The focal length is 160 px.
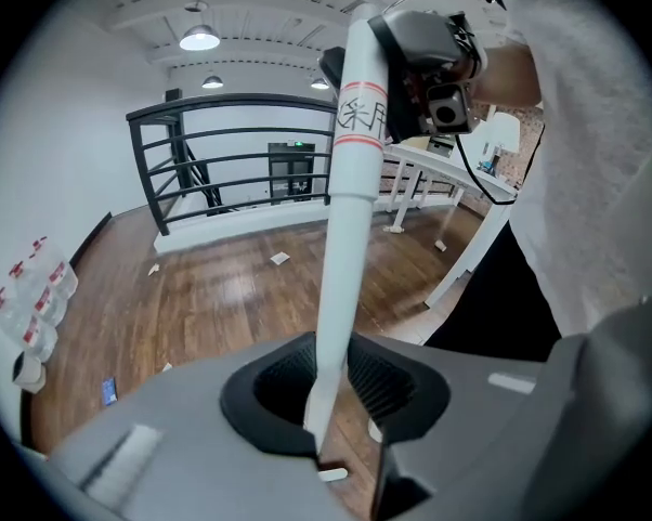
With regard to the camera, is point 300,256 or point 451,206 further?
point 451,206

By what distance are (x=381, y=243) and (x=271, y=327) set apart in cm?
106.9

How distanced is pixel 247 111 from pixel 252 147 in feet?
4.077

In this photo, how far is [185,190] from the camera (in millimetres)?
874

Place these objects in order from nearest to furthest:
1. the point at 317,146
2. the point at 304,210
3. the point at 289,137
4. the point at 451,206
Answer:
the point at 304,210, the point at 451,206, the point at 289,137, the point at 317,146

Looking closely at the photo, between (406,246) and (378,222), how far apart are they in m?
0.417

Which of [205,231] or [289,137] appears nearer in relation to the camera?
[205,231]

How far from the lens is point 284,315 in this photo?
2.591 ft

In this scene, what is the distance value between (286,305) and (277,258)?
376mm

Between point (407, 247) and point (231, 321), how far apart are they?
4.609 ft

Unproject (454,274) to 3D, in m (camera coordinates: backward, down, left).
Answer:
(-0.709, 0.079, -0.652)

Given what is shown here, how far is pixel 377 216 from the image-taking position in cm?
174.6

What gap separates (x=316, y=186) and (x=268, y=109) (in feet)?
11.615

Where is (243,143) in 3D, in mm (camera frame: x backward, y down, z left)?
(-4376, -3841, 2777)

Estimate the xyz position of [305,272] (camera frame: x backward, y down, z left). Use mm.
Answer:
(-1020, 75, 125)

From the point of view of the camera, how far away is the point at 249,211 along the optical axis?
4.307 ft

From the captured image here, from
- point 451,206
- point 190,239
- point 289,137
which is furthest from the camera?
point 289,137

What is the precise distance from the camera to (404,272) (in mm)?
1113

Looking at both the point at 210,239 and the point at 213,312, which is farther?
the point at 210,239

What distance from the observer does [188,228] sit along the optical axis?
1070 millimetres

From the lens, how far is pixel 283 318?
0.775 metres

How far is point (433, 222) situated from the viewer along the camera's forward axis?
6.102 feet

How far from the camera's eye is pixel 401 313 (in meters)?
0.861
